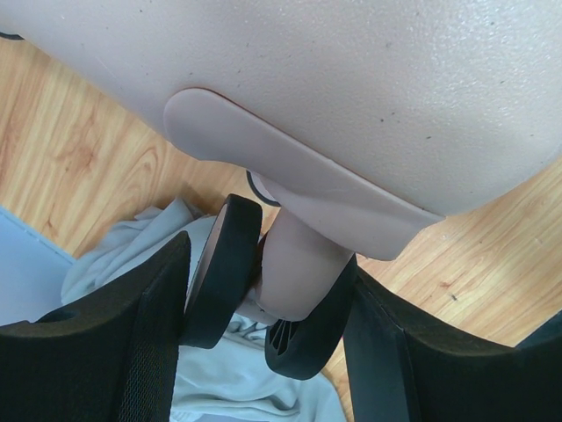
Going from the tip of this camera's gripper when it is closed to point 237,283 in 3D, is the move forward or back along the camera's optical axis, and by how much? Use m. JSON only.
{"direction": "back", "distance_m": 0.038}

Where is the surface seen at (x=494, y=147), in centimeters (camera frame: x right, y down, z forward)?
(4.0, -1.2, 7.2)

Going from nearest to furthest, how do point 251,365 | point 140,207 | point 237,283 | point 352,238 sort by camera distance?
1. point 352,238
2. point 237,283
3. point 251,365
4. point 140,207

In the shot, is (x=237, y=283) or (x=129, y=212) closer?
(x=237, y=283)

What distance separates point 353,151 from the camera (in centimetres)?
7.6

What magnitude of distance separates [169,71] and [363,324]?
79 millimetres

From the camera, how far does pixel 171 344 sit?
3.74 inches

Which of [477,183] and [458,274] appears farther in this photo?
[458,274]

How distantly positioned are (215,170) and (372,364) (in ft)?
0.892

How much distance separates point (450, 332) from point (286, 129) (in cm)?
5.4

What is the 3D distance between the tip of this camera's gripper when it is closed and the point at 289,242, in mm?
46

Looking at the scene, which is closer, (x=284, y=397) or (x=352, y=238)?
(x=352, y=238)

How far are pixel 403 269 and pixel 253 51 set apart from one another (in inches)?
11.98

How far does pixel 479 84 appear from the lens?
64mm

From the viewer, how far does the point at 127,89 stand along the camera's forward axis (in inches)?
3.19

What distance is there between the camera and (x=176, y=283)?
0.113 metres

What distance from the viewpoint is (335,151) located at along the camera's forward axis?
7.7 centimetres

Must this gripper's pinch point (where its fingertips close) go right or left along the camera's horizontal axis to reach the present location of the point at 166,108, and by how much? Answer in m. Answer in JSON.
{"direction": "left", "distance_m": 0.021}

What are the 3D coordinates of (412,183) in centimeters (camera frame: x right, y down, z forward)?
(2.7, -0.6, 7.9)

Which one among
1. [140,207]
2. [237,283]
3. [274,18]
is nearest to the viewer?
[274,18]

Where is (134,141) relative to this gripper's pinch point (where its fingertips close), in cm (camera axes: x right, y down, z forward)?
(-13.2, -8.4, 19.8)

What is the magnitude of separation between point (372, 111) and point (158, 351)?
7.2 cm

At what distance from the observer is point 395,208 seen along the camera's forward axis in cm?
8.3

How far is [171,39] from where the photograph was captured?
0.238ft

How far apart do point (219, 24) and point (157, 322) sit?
6.3 centimetres

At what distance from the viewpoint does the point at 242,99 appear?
0.247 ft

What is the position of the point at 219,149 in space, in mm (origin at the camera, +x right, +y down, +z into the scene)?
(-14, -14, 84)
